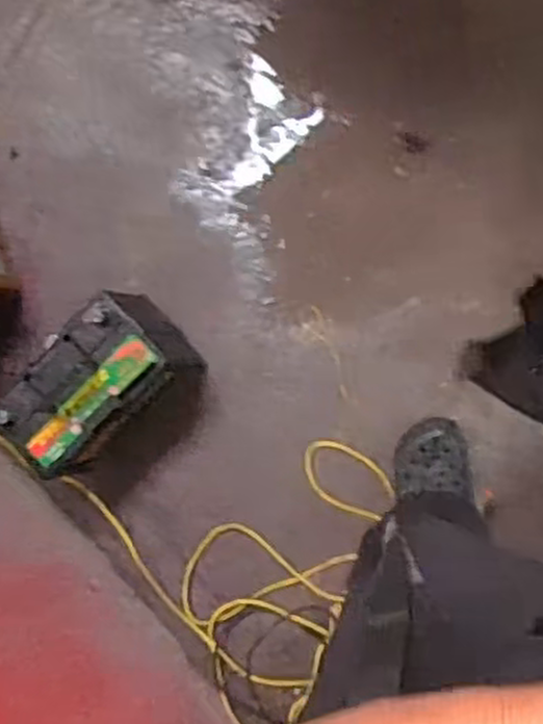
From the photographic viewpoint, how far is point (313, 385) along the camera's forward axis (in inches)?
51.67

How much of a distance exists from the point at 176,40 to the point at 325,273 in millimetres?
424

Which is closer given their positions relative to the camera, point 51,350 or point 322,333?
point 51,350

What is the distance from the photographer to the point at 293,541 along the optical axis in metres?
1.298

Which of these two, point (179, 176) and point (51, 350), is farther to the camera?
point (179, 176)

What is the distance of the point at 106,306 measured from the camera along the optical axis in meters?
1.132

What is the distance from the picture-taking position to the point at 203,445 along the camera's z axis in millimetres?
1308

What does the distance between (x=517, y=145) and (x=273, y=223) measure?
1.249 feet

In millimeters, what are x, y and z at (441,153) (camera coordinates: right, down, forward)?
(255, -308, 1272)

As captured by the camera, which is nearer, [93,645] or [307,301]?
[93,645]

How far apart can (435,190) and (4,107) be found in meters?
0.696

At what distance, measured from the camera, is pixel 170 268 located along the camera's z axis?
4.353ft

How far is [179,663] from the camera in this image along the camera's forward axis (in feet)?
4.064

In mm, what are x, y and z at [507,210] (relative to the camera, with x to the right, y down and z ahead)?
(357, -225, 1281)

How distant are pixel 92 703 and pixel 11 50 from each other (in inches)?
40.68

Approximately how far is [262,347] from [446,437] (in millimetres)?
318

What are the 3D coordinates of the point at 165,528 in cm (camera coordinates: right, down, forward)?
(-17.0, 27.0, 130.1)

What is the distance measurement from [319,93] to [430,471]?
1.959 ft

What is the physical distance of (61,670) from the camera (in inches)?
41.94

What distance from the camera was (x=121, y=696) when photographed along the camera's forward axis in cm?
112.4

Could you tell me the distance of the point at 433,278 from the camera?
1.288 metres
